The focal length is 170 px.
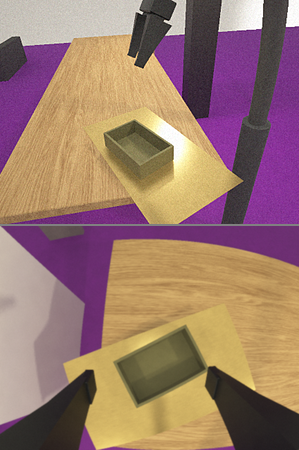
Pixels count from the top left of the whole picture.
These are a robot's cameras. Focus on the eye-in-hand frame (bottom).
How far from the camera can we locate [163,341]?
1.408 feet

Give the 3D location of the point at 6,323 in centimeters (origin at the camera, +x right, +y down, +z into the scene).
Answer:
(-47.7, -5.3, 43.3)

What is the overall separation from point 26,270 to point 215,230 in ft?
4.745

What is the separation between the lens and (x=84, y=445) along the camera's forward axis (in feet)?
3.256

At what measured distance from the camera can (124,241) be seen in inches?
18.94

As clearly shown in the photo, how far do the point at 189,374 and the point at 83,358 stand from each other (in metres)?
0.277

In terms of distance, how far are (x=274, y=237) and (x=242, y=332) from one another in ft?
5.423

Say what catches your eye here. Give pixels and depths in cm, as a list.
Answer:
- bin (161, 366): 42.0 cm

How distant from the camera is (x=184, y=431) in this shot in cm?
39.8

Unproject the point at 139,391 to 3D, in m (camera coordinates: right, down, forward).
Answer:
(-0.026, 0.133, 0.412)

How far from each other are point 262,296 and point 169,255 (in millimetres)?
316

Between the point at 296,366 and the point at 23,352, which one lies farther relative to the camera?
the point at 23,352

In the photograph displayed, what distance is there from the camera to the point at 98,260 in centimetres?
119.2

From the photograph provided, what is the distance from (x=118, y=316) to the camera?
1.459 feet

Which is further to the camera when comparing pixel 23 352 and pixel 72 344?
pixel 72 344

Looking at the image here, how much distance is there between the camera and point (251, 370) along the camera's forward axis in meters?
0.418

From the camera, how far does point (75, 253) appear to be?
3.973ft

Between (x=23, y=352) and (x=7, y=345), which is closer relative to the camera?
(x=7, y=345)
